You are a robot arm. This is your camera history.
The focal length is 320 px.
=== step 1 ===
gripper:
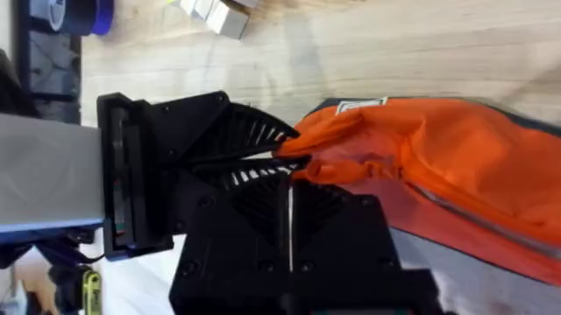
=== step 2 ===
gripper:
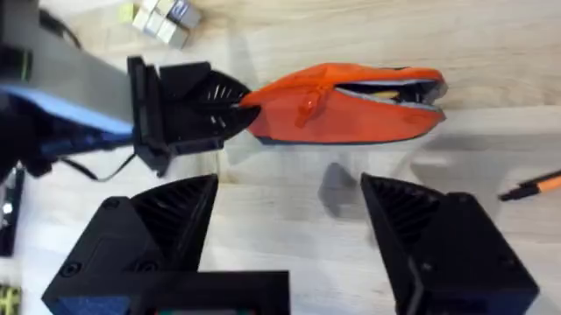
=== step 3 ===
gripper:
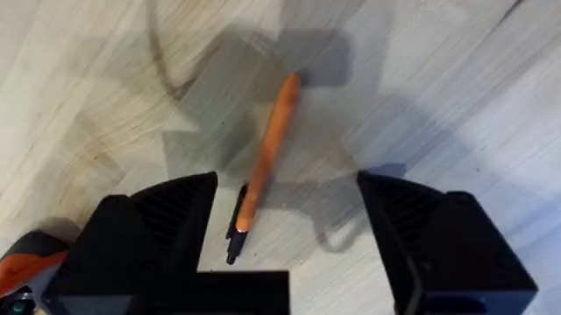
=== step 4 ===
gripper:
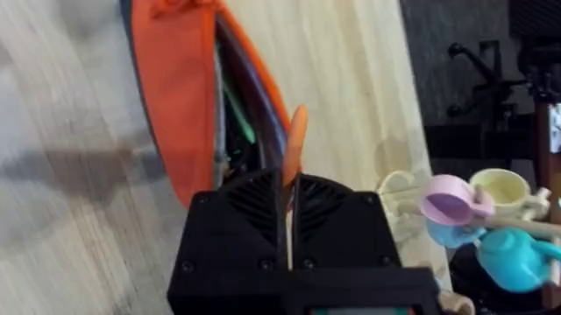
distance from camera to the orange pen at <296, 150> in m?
Maybe 0.188 meters.

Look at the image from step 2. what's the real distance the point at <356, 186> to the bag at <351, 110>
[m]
roughly 0.110 meters

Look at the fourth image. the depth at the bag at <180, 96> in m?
Somewhere near 0.231 meters.

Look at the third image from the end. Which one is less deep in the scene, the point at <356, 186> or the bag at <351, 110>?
That would be the bag at <351, 110>.

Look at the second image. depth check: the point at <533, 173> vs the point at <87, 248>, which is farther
That's the point at <533, 173>.

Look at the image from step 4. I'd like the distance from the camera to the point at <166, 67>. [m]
Its depth is about 0.232 meters.

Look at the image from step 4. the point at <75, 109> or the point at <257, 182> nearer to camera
The point at <257, 182> sits closer.

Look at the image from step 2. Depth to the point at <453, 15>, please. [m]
Its depth is about 0.364 meters.

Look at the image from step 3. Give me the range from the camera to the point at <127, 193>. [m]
About 0.227 meters.

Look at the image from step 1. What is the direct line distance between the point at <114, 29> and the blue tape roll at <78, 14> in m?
About 0.057 meters.

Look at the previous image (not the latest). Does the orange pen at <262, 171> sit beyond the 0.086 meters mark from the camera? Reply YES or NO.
YES

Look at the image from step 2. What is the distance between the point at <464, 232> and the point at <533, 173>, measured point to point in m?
About 0.277 meters, straight-line.

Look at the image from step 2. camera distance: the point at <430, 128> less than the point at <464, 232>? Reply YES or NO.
NO

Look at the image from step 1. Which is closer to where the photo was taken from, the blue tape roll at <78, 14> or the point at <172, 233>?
The point at <172, 233>.

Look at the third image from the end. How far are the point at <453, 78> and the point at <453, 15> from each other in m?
My estimate is 0.073 meters.

